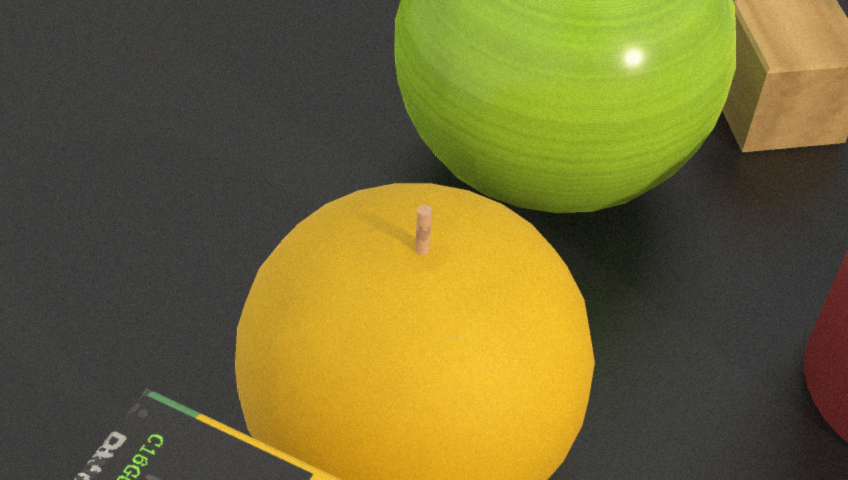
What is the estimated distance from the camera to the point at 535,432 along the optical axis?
22.8cm

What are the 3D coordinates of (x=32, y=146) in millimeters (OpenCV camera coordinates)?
(-99, -24, 330)

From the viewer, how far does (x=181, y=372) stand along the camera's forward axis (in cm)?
28.6

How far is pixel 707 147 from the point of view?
0.34m

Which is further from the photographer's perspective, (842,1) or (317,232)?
(842,1)

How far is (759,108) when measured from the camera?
329 millimetres

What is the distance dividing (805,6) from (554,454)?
0.523 ft

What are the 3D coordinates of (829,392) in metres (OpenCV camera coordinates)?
(0.087, 0.033, 0.280)

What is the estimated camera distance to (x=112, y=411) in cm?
27.8

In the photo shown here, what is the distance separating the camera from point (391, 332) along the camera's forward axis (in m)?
0.22

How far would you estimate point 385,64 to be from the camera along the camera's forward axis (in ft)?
1.17

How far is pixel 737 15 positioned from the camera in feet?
1.10

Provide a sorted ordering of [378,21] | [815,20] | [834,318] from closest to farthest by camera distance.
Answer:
1. [834,318]
2. [815,20]
3. [378,21]

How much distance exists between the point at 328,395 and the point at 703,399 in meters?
0.10

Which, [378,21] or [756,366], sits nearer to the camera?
[756,366]

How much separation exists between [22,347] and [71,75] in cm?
9.0

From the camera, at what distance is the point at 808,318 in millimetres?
305

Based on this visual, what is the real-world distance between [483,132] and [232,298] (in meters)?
0.07

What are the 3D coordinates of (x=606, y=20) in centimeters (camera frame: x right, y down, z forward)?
(3.8, -4.5, 27.0)

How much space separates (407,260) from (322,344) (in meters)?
0.02

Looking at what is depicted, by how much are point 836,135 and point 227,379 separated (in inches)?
6.70

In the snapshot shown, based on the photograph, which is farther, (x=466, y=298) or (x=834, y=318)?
(x=834, y=318)

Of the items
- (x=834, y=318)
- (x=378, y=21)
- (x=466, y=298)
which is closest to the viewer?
(x=466, y=298)
